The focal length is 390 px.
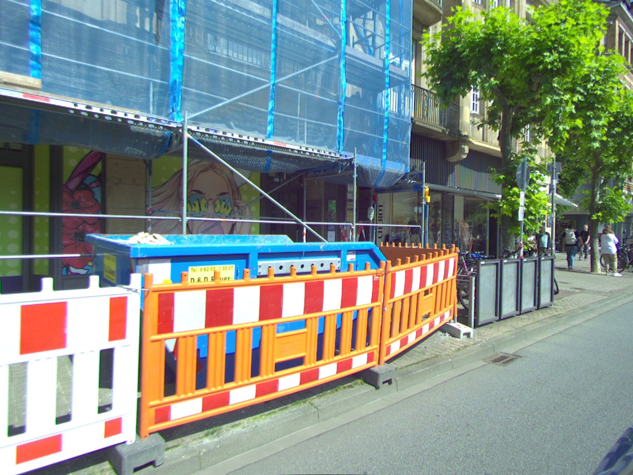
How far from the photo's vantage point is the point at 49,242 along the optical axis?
6478 mm

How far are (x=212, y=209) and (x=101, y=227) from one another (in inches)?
80.7

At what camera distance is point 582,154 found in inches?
543

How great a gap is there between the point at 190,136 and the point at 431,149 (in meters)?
9.13

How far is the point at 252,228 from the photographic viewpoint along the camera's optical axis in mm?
8675

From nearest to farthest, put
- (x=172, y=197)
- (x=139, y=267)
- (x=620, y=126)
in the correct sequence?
(x=139, y=267)
(x=172, y=197)
(x=620, y=126)

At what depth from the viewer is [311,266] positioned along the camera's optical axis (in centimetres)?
392

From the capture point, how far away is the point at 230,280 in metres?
3.45

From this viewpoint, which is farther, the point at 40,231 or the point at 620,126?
the point at 620,126

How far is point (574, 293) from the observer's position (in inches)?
368

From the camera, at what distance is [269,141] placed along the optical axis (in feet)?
19.5

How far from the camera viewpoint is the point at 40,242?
6.55 meters

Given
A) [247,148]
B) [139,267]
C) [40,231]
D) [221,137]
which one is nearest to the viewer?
[139,267]

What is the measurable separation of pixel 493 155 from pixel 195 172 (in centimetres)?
1177

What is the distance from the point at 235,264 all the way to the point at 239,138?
2690 millimetres

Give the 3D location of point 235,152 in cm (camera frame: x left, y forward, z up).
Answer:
(123, 604, 126)

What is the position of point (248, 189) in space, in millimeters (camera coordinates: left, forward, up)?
(1487, 8601, 1012)

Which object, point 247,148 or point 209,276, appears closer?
point 209,276

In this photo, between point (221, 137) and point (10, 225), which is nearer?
point (221, 137)

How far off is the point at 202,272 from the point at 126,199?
443cm

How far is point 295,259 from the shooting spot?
3849mm

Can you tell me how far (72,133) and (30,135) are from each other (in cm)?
43

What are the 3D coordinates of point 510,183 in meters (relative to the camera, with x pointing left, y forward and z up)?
(-4.86, 9.69, 1.30)
